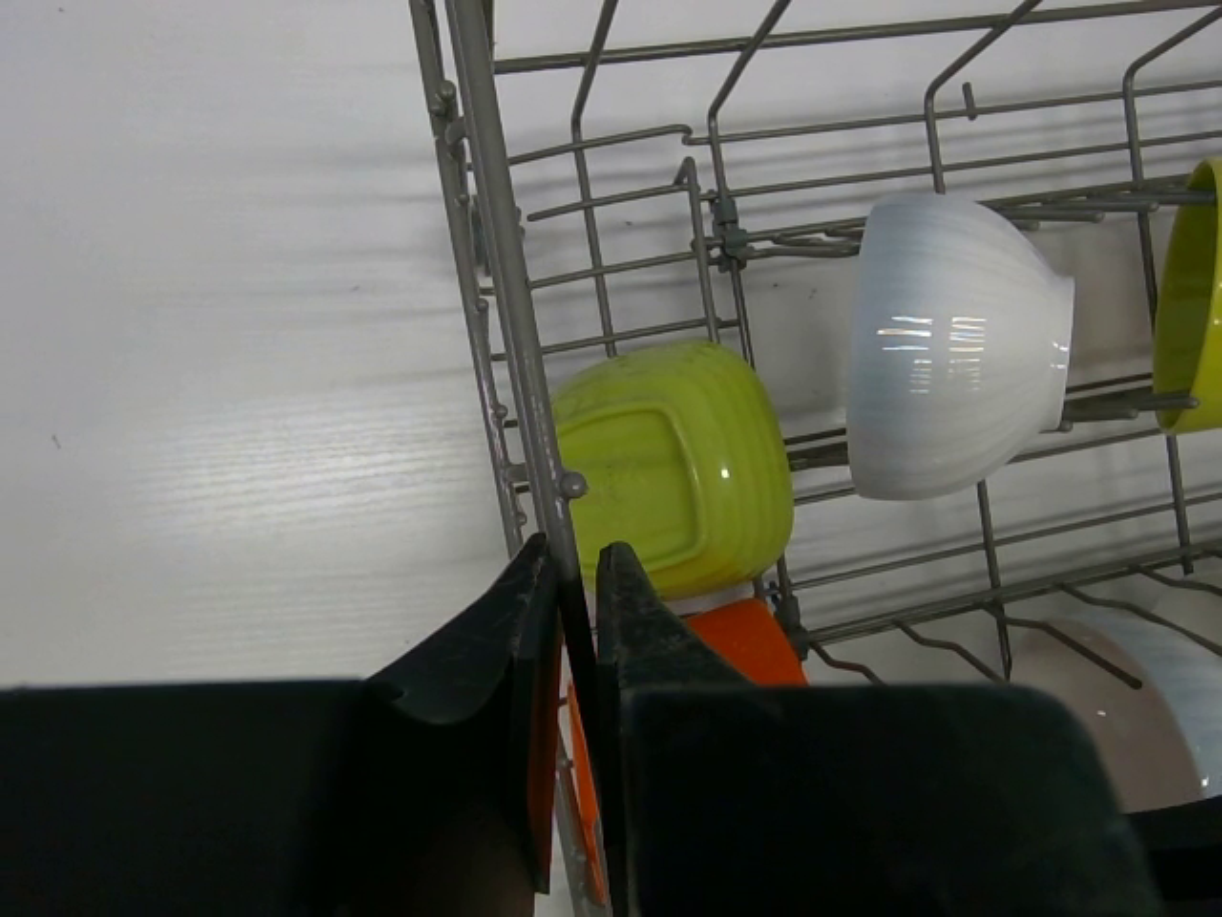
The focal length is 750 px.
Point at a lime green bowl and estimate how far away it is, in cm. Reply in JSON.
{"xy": [669, 428], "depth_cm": 26.2}
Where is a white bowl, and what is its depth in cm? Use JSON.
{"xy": [965, 316], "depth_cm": 23.8}
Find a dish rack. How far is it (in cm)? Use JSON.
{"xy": [516, 287], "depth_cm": 12.8}
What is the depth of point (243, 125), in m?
0.340
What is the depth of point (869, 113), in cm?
37.7
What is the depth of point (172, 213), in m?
0.337
